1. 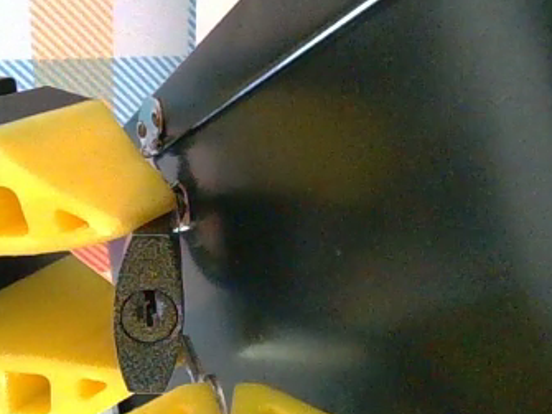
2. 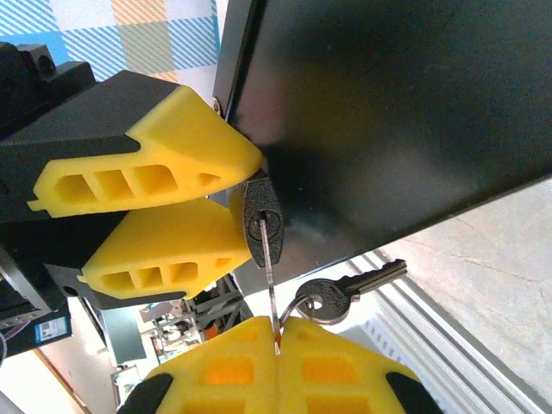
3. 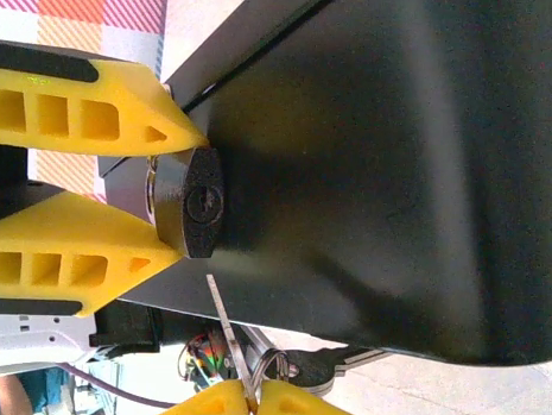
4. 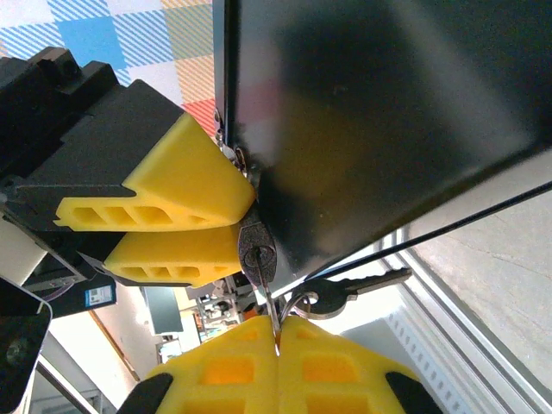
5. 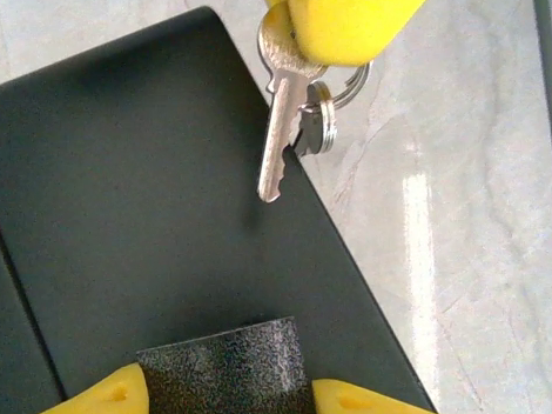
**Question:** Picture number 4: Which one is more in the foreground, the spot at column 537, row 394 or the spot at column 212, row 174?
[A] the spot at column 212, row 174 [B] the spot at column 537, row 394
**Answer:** [A] the spot at column 212, row 174

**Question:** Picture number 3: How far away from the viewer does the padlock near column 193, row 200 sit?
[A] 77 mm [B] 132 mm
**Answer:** [B] 132 mm

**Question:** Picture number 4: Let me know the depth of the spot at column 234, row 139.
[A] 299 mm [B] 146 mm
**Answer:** [B] 146 mm

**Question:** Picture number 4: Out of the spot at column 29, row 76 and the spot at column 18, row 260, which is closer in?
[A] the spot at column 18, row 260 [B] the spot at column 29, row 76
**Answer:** [B] the spot at column 29, row 76

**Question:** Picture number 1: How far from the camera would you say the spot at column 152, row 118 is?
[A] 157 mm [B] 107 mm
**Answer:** [A] 157 mm

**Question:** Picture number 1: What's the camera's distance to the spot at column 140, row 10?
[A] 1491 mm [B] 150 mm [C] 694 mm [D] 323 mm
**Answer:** [C] 694 mm

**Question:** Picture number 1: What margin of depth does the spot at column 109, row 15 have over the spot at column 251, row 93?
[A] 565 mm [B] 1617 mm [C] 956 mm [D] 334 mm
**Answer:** [A] 565 mm

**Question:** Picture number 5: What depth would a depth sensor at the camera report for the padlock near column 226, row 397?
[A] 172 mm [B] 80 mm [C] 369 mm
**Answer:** [B] 80 mm

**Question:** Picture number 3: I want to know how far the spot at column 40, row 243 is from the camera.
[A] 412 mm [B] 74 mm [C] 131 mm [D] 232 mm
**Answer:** [C] 131 mm

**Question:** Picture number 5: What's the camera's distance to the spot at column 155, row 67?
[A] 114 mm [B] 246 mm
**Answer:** [A] 114 mm

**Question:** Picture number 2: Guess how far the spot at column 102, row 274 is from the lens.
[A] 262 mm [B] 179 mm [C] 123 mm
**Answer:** [C] 123 mm

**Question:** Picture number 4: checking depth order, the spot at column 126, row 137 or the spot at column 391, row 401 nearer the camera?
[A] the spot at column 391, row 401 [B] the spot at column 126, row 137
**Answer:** [A] the spot at column 391, row 401

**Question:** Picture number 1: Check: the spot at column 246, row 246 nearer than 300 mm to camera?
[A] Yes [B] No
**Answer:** [A] Yes

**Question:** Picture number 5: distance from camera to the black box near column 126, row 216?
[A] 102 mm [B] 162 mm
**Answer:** [A] 102 mm

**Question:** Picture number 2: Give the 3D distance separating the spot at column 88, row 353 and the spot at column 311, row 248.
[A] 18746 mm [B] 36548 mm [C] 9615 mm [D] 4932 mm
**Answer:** [D] 4932 mm

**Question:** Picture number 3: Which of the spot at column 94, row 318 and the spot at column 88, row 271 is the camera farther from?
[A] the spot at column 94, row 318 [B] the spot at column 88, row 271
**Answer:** [A] the spot at column 94, row 318

